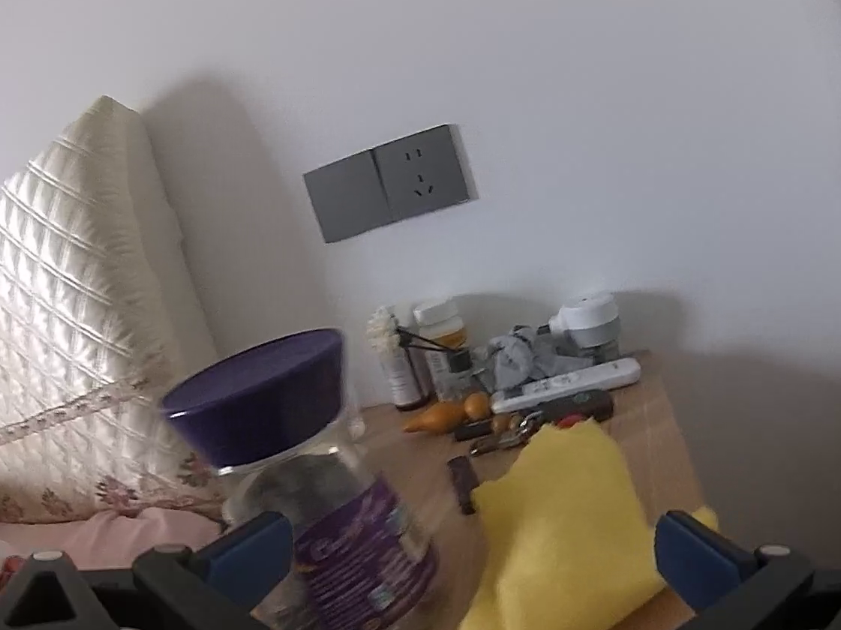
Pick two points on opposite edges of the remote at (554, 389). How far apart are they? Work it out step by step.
Actual span ≈ 14.6 cm
Edge pixels: (491, 406), (640, 367)
Apparent span = √((640 - 491)² + (406 - 367)²) = 154 px
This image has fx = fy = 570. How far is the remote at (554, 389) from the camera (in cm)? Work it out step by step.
Distance from the camera = focal length × actual span / apparent span = 570 × 14.6 / 154 = 54.0 cm
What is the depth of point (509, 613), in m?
0.249
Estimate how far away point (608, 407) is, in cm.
47.1
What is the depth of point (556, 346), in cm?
56.8
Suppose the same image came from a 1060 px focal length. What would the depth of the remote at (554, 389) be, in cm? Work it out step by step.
Distance from the camera = focal length × actual span / apparent span = 1060 × 14.6 / 154 = 100.5 cm
